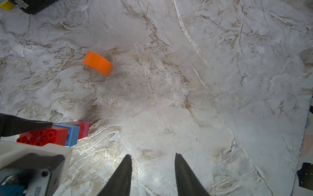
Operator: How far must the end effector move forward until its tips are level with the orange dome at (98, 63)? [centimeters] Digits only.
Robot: 19.8
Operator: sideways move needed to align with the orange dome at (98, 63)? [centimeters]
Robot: 13.3 to the left
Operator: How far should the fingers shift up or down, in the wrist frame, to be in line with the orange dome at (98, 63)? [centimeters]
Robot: 3.8 up
